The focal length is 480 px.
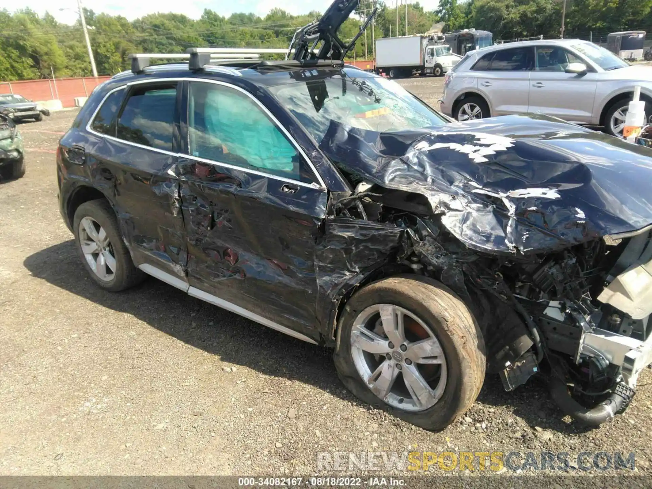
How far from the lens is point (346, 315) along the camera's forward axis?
2.84m

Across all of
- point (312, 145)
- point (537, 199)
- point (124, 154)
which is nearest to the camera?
point (537, 199)

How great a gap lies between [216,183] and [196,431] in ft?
5.08

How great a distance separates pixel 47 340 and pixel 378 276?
2751mm

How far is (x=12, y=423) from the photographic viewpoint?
2936 millimetres

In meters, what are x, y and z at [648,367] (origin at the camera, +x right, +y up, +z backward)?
(2.08, -0.79, -3.12)

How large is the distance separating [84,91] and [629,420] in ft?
143

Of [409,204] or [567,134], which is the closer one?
[409,204]

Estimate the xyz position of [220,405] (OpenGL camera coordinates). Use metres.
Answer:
(-0.65, -1.00, -2.99)

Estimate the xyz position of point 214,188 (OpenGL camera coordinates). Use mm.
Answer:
(-745, 372, -3215)

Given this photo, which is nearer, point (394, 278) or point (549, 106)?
point (394, 278)

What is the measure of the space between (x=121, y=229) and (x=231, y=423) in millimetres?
2098

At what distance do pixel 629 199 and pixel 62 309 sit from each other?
4.37 m

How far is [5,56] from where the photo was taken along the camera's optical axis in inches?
2078

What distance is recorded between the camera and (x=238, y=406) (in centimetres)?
297

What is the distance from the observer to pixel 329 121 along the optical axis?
3176 millimetres

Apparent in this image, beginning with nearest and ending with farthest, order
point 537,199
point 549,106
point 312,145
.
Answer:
1. point 537,199
2. point 312,145
3. point 549,106

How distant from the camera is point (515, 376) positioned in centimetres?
260

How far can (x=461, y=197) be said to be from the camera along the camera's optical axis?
256cm

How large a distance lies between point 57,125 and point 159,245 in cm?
2026

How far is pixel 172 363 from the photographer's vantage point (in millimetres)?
3441

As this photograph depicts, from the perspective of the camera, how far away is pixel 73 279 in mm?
4891
